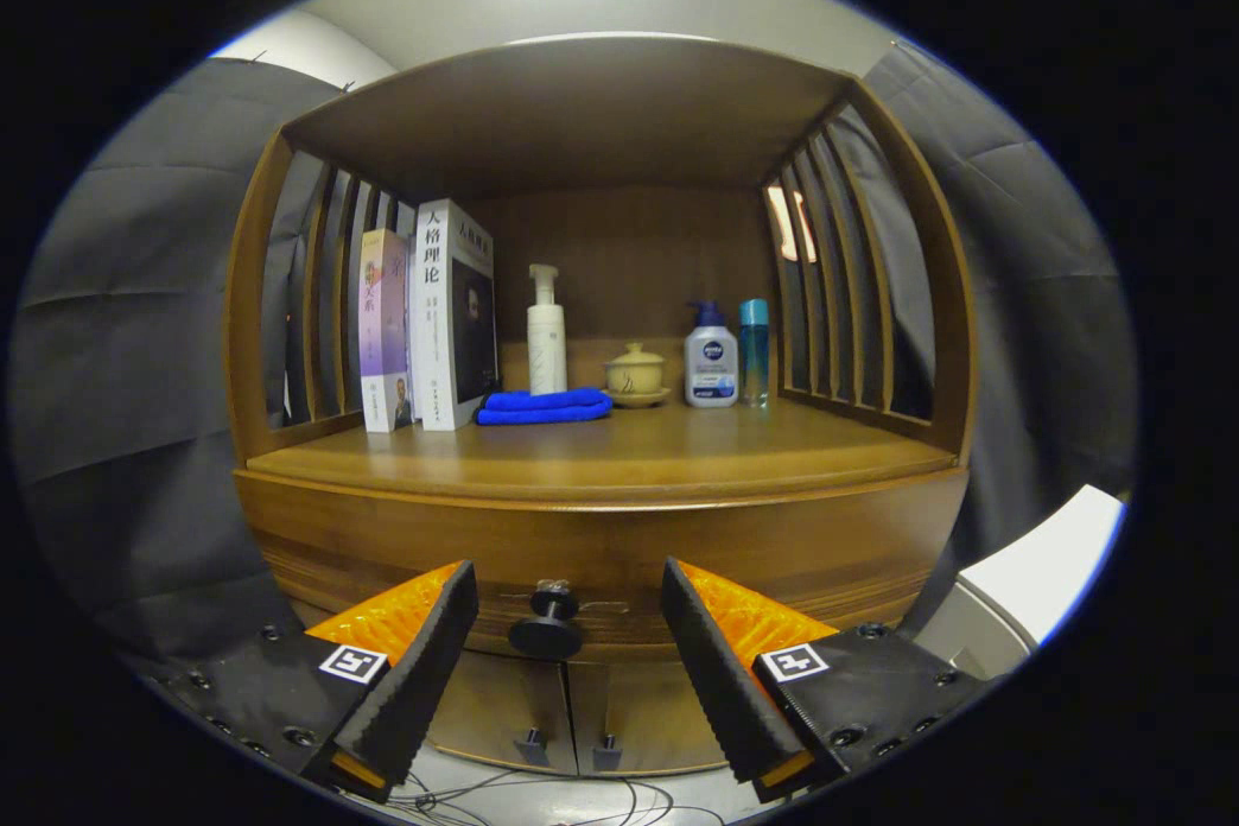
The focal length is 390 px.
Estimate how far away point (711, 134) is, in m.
0.32
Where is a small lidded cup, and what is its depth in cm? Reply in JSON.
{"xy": [635, 373], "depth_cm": 43.4}
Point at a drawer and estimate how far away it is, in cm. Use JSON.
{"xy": [591, 547], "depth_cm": 19.1}
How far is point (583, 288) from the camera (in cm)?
51.8
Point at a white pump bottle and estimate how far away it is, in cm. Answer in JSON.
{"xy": [546, 332], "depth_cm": 43.1}
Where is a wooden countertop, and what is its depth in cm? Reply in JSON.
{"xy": [615, 452], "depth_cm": 26.4}
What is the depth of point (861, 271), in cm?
26.8
